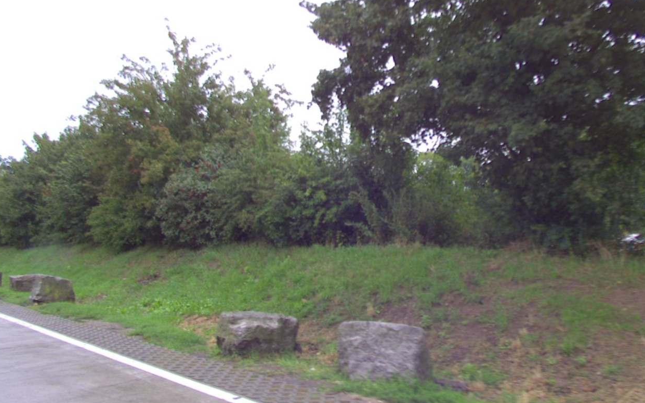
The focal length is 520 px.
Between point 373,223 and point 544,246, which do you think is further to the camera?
point 373,223

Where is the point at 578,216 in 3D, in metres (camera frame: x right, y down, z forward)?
(4.45, 0.25, 8.73)

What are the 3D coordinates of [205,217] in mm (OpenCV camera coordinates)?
(-3451, 482, 15681)

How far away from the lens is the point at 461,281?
8.23 m

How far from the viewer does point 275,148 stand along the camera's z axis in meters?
15.7

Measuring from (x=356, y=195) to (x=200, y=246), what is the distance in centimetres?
599

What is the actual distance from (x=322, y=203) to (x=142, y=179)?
6.99 metres

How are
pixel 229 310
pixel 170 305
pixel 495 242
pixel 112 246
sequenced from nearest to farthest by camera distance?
pixel 495 242
pixel 229 310
pixel 170 305
pixel 112 246

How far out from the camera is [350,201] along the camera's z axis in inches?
493

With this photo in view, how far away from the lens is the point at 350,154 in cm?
1264

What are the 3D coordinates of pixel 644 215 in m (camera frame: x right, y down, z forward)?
(5.69, 0.22, 8.79)

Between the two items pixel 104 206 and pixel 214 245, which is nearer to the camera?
pixel 214 245

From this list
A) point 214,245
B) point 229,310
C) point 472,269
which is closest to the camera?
point 472,269

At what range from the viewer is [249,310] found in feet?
33.6

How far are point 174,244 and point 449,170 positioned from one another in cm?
943

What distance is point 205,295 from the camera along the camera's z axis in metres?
11.7

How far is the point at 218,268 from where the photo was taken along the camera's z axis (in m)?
13.5

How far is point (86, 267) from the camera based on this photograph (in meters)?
19.4

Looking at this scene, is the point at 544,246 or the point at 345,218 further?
the point at 345,218

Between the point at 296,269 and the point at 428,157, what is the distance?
588 centimetres

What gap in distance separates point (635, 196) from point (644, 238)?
3.38 ft

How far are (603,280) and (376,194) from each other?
648 centimetres

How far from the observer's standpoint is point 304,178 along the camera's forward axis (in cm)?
1337
